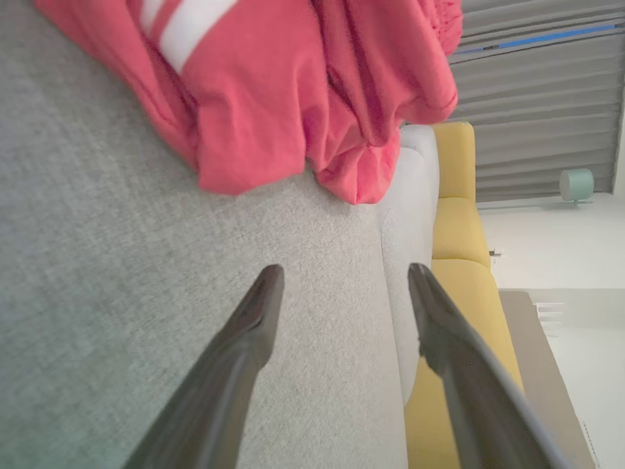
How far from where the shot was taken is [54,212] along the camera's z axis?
0.288ft

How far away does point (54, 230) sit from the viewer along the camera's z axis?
0.088 meters

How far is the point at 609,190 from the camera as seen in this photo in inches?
117.58

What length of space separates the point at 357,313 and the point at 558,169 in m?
3.861

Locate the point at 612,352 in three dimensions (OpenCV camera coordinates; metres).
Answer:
(1.600, 0.629, 1.479)

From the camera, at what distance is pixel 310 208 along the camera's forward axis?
20.3 cm

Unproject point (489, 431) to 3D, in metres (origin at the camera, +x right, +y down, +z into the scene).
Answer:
(0.032, 0.036, 0.052)

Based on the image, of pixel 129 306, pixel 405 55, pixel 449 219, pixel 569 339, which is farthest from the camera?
pixel 449 219

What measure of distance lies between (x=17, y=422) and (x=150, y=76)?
96 millimetres

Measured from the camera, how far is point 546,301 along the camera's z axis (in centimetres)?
173.5

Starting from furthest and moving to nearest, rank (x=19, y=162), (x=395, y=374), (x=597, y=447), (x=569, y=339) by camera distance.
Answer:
(x=569, y=339), (x=597, y=447), (x=395, y=374), (x=19, y=162)

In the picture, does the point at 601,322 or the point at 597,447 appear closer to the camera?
the point at 597,447

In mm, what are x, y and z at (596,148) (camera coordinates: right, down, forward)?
(2849, -874, 2910)

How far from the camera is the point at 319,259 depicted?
0.212 m

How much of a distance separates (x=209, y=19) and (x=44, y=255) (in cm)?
7.8

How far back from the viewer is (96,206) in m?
0.097

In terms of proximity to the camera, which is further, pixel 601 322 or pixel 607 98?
pixel 607 98

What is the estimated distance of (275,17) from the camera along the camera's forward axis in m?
0.103

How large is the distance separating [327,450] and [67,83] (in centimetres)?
23.5

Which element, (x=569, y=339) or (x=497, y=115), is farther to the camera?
(x=497, y=115)

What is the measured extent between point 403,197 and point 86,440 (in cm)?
83.7

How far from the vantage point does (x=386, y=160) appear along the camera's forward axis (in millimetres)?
284

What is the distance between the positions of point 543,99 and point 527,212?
1132 mm
